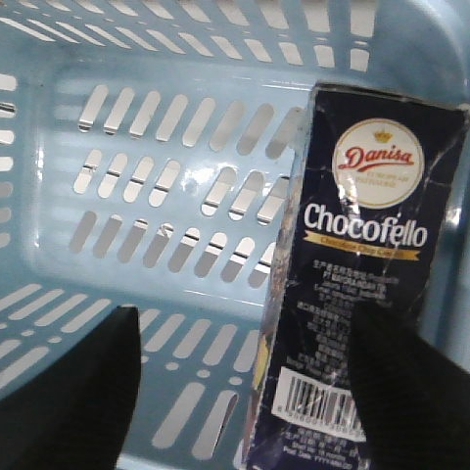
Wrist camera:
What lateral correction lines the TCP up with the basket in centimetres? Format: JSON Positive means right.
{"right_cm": -8.4}

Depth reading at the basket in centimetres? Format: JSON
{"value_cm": 31.5}

